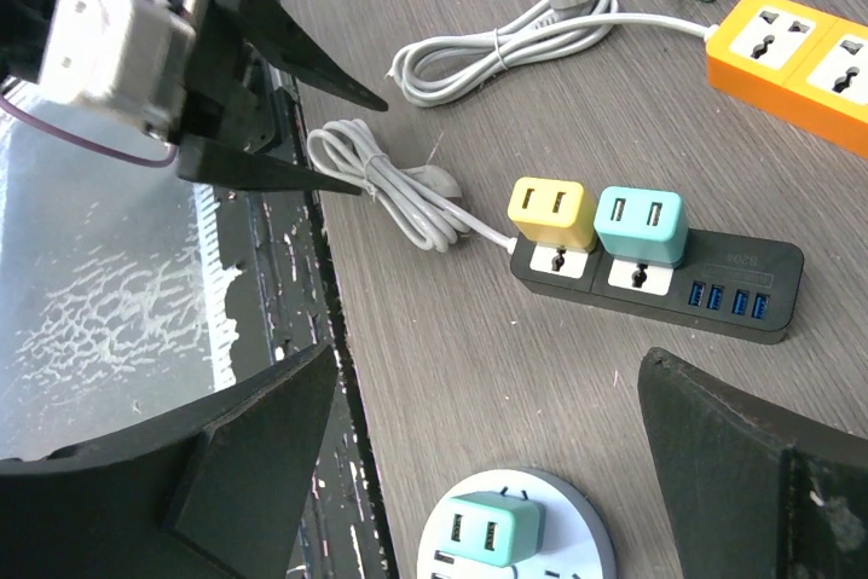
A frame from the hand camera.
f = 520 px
**Question:** Shifting the gripper to the camera's left: is that moving closer to the teal plug near (640, 215)?
**Answer:** no

**Question:** From the camera's view, which way should the gripper move to get away from the black power strip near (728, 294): left or right?
**Answer:** left

**Question:** If the image were flipped top to bottom before planning, on which side, right or left, would the black power strip appear?
**Answer:** right

**Question:** Which edge of the photo, right or left, is the teal plug near (640, 215) nearer to?
**Answer:** right

